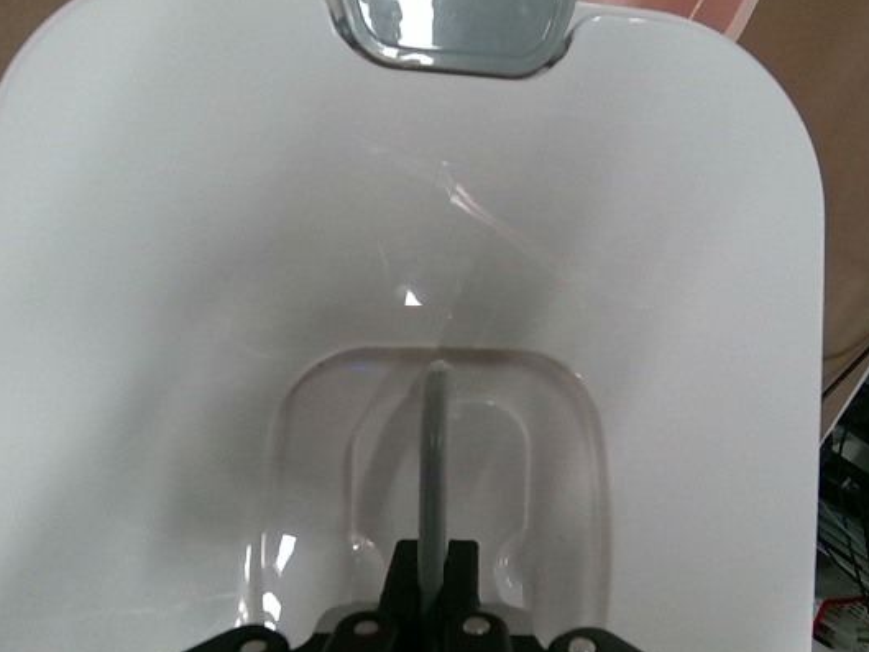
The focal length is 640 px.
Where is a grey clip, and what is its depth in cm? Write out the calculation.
Location: (421, 12)
Endpoints: (342, 3), (565, 30)
Size in pixels = √((565 - 342)² + (30 - 3)²) = 225 px
Real size ≈ 5.8 cm
Depth = focal length · real size / size in pixels = 640 · 5.8 / 225 = 16.5 cm
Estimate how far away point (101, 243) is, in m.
0.16
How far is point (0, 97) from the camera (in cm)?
15.0
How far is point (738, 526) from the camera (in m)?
0.20
